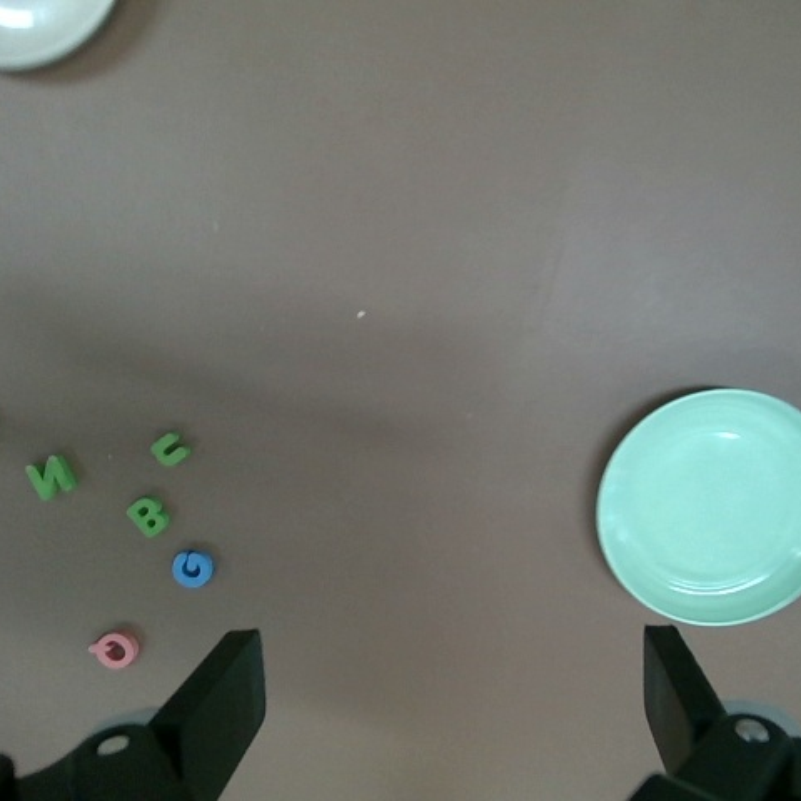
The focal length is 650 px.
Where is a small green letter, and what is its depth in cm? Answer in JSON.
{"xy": [55, 476], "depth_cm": 53.2}
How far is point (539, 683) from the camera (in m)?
0.565
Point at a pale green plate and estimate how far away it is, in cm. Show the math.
Position in the image: (723, 499)
Opposite edges: (721, 389), (721, 624)
Apparent size = 624 − 389 = 235 px
Actual size ≈ 19.7 cm
Distance = focal length × actual size / apparent size = 650 × 19.7 / 235 = 54.5 cm
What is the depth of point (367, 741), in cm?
57.4
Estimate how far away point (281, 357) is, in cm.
52.2
